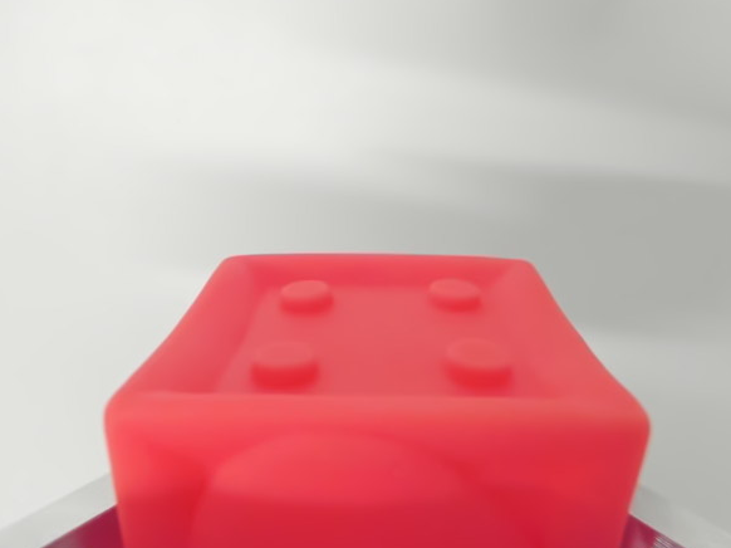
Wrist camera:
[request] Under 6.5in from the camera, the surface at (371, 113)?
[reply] No.
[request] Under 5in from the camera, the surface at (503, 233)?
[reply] No.
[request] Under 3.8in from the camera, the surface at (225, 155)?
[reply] No.
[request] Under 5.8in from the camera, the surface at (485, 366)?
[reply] Yes.
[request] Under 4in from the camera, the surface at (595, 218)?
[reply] No.
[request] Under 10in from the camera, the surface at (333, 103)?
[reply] Yes.
